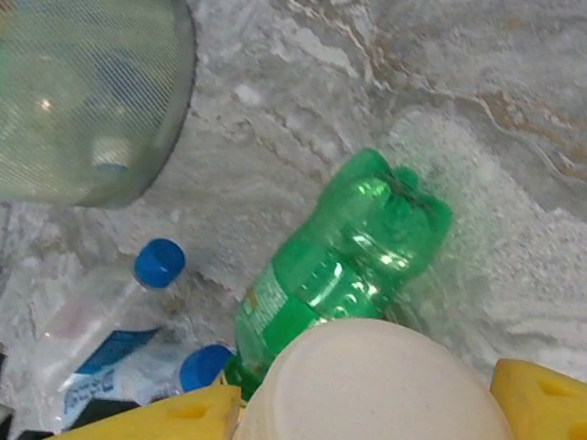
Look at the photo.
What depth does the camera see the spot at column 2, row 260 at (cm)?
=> Estimated at 70.9 cm.
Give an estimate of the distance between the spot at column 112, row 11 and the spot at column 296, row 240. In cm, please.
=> Somewhere around 25.4 cm.
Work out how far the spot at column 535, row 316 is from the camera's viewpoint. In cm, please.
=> That's 22.5 cm.
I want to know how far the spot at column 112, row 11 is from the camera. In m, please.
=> Depth: 0.401 m.
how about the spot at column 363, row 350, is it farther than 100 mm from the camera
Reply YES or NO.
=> NO
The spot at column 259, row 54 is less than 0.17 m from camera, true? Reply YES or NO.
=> NO
